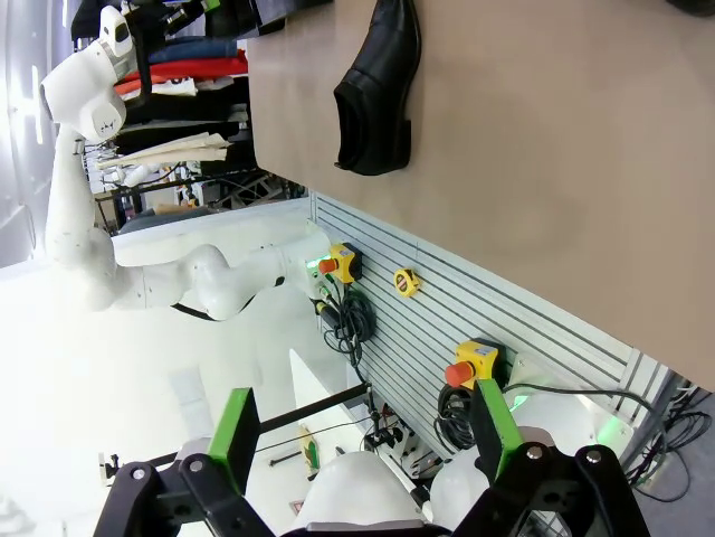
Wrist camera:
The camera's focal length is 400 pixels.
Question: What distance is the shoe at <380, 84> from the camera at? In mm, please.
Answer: 471

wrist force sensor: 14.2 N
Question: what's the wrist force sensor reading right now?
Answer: the wrist force sensor reads 14.2 N.

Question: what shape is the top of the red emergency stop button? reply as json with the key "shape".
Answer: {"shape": "round"}

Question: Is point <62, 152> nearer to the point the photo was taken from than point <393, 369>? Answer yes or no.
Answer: yes

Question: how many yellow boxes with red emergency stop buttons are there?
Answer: two of them

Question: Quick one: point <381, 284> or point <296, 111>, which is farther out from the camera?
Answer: point <381, 284>

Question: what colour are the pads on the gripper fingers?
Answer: bright green and black

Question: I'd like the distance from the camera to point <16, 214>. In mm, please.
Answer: 3090

